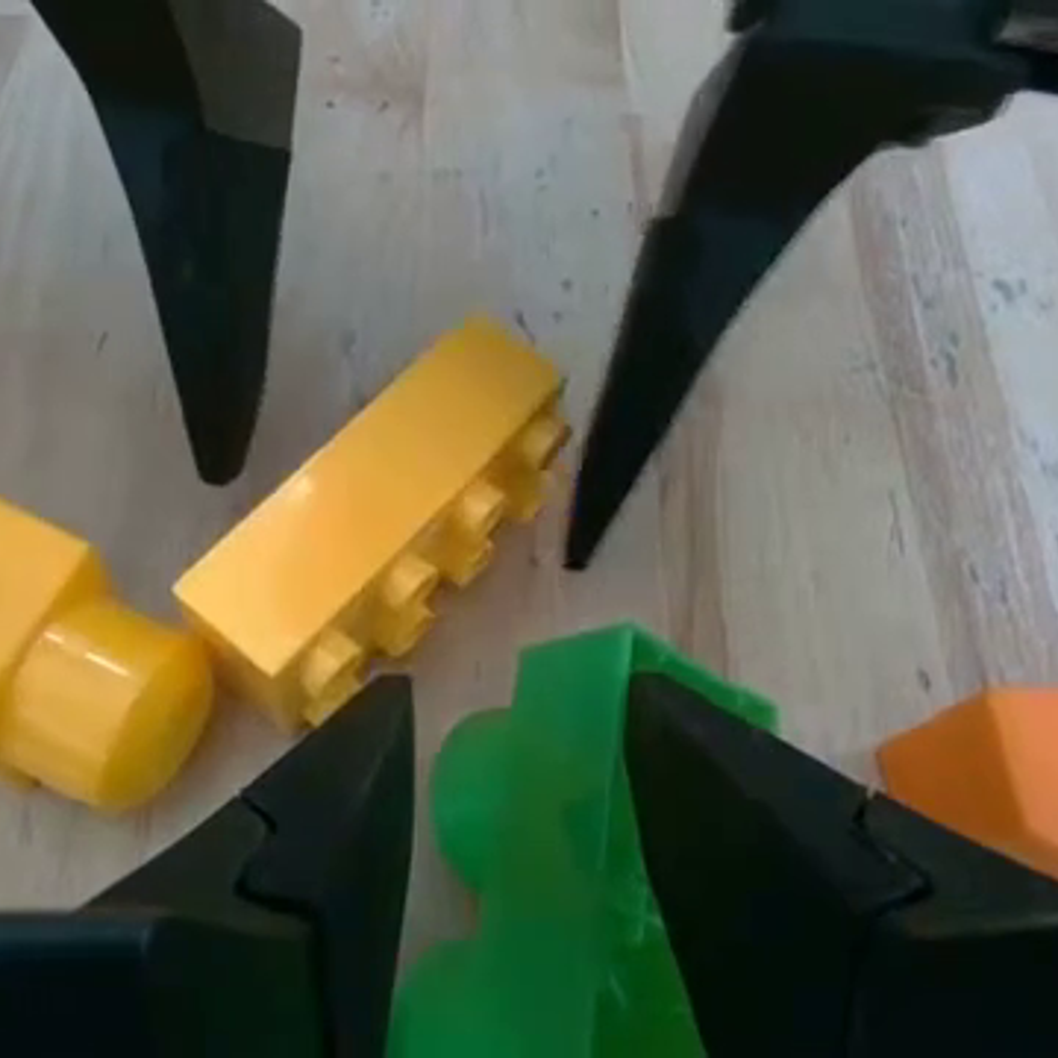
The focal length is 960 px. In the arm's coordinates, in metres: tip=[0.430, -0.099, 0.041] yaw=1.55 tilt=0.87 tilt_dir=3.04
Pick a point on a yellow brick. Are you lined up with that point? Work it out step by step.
Yellow brick: pixel (371, 515)
Where the gripper would land if lowered vertically: (495, 741)
Error right in the image ≈ -0.017 m
Error up in the image ≈ 0.032 m
Image right, in the arm's axes = (cos(yaw), sin(yaw)) = (cos(1.55), sin(1.55)) = (0.021, 1.000)
Image up, in the arm's axes = (-sin(yaw), cos(yaw)) = (-1.000, 0.021)
Move = error right × image right + error up × image up = -0.017 × (0.021, 1.000) + 0.032 × (-1.000, 0.021) = (-0.032, -0.016) m
New position = tip + move = (0.430, -0.099) + (-0.032, -0.016) = (0.398, -0.115) m
Distance to move = √((-0.032)² + (-0.016)²) = 0.036 m
Lined up (within 0.02 m)? 0.036 ≥ 0.02, so no
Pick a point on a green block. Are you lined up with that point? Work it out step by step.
Green block: pixel (580, 853)
Where the gripper would land if lowered vertically: (495, 741)
Error right in the image ≈ 0.007 m
Error up in the image ≈ -0.015 m
Image right, in the arm's axes = (cos(yaw), sin(yaw)) = (cos(1.55), sin(1.55)) = (0.021, 1.000)
Image up, in the arm's axes = (-sin(yaw), cos(yaw)) = (-1.000, 0.021)
Move = error right × image right + error up × image up = 0.007 × (0.021, 1.000) + (-0.015) × (-1.000, 0.021) = (0.015, 0.007) m
New position = tip + move = (0.430, -0.099) + (0.015, 0.007) = (0.445, -0.092) m
Distance to move = √(0.015² + 0.007²) = 0.017 m
Lined up (within 0.02 m)? 0.017 < 0.02, so yes
